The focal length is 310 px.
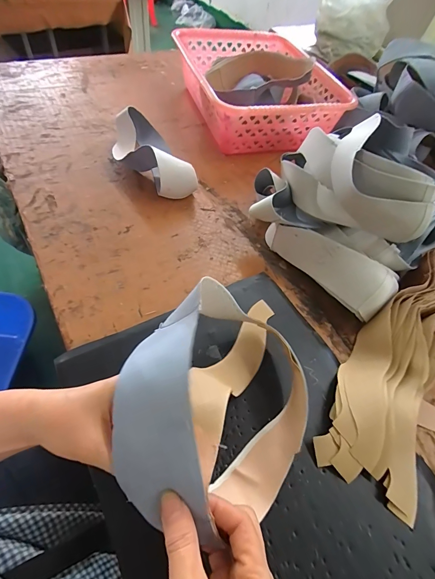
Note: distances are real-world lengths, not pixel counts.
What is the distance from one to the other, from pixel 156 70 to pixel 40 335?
90.7 cm

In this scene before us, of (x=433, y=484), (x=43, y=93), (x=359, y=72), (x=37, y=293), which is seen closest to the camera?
(x=433, y=484)

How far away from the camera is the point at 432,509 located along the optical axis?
0.321 metres

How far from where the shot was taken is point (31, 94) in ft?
2.372

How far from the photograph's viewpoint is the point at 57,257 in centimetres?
47.7

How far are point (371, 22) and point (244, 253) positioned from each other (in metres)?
0.810

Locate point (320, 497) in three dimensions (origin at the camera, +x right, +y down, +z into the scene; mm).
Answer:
(104, 210, 316)

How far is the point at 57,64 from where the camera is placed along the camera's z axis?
840 millimetres

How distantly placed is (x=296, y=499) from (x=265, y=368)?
137mm

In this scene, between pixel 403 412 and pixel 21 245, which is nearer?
pixel 403 412

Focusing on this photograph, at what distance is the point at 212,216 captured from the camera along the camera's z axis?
57.1 cm

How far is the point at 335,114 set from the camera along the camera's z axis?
651mm

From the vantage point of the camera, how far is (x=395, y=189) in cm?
41.3

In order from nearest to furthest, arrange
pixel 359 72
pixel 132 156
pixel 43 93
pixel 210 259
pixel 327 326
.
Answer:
1. pixel 327 326
2. pixel 210 259
3. pixel 132 156
4. pixel 43 93
5. pixel 359 72

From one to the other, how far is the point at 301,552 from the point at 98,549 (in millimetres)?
225

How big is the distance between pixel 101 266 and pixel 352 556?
45.4cm

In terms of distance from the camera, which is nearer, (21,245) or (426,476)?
(426,476)

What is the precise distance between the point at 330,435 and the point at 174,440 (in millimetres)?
196

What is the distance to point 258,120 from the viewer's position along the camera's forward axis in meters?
0.613

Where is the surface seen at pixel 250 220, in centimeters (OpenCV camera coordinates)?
(6.1, -12.6, 57.1)

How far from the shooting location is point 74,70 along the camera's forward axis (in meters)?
0.826

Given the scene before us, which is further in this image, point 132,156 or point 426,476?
point 132,156

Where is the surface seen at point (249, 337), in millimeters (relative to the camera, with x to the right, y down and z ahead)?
(42, 63, 406)
